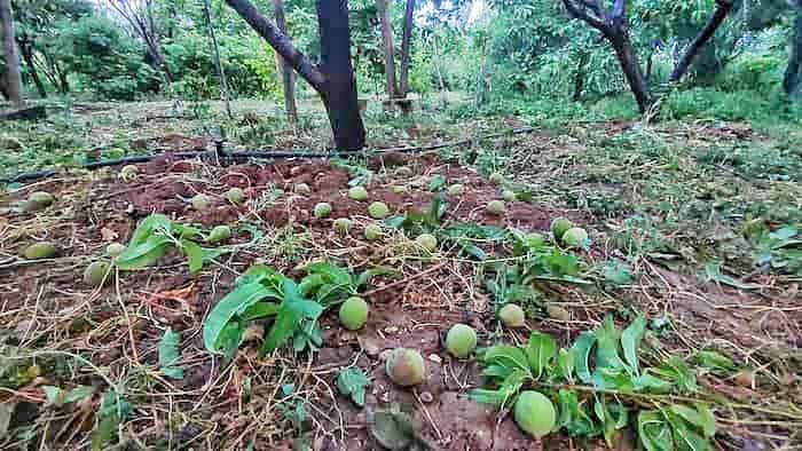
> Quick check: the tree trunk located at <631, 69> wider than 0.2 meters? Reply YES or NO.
NO
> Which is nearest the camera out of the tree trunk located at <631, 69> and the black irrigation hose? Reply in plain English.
Of the tree trunk located at <631, 69> and the black irrigation hose, nearest the camera position is the black irrigation hose.
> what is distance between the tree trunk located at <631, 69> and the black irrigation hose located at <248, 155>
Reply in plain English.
Measured in 3D, the distance from the tree trunk located at <631, 69> to the black irrigation hose located at <248, 155> is 3.5 meters.
